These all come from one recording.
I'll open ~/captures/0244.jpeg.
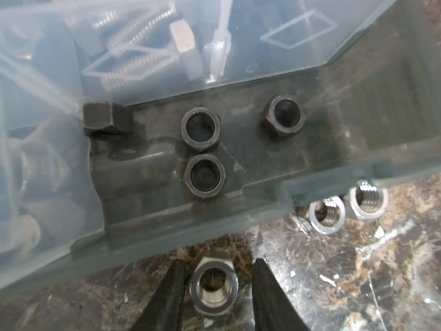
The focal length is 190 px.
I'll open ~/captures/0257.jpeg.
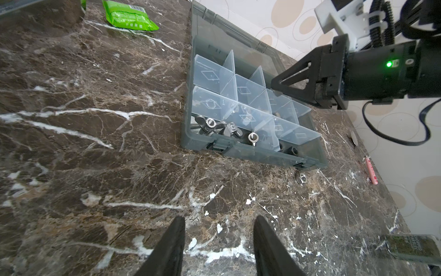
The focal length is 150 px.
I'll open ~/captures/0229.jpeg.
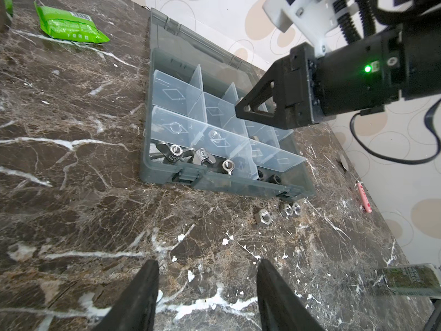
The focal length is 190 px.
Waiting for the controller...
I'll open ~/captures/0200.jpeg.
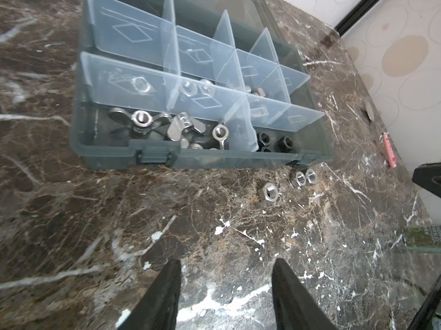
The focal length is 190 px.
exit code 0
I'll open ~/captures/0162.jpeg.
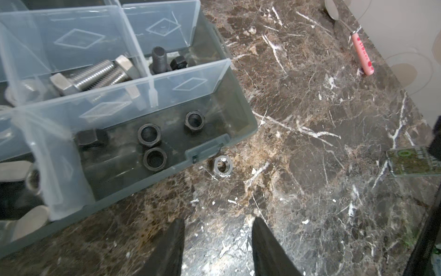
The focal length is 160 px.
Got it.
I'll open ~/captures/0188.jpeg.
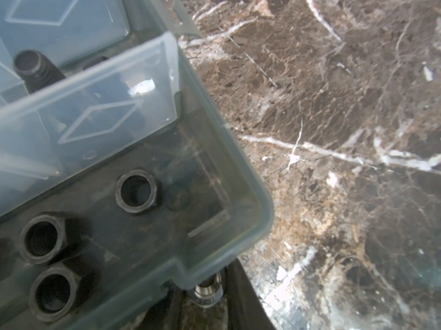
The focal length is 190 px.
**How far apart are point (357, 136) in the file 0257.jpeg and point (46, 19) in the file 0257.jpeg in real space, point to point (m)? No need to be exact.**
0.87 m

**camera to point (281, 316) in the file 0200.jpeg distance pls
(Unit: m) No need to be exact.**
0.08 m

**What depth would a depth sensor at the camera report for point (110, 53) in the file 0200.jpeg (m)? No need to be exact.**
0.21 m

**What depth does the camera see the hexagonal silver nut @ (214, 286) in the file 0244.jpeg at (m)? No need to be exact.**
0.10 m

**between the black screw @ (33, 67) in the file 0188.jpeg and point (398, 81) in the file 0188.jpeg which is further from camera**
point (398, 81) in the file 0188.jpeg

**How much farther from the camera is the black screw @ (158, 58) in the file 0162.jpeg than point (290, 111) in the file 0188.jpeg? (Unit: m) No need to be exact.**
0.02 m

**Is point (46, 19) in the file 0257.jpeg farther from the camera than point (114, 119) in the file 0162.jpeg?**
yep

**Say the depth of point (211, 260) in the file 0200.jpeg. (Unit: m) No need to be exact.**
0.19 m

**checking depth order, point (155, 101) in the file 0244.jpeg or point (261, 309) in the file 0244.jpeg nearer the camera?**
point (261, 309) in the file 0244.jpeg

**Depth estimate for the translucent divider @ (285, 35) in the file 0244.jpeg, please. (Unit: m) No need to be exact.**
0.08 m

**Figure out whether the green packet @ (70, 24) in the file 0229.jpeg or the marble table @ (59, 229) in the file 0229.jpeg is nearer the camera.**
the marble table

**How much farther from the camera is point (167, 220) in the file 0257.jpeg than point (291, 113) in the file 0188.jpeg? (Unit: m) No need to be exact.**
0.06 m

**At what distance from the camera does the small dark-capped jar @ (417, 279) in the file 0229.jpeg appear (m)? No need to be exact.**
0.40 m

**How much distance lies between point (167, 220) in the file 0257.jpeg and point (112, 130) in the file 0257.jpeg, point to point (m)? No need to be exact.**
0.13 m

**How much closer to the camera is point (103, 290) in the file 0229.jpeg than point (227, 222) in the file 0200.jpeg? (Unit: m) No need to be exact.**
0.05 m

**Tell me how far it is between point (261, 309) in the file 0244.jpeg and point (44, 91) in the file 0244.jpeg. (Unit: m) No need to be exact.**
0.12 m

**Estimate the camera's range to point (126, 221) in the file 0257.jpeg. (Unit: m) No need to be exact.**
0.16 m

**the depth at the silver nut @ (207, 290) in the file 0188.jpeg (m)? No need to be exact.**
0.09 m

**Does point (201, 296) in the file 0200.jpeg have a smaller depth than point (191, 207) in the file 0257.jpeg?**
yep

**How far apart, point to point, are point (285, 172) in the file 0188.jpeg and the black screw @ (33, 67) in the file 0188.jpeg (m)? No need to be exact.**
0.13 m

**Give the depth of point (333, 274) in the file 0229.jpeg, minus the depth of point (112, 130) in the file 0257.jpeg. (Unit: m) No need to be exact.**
0.15 m

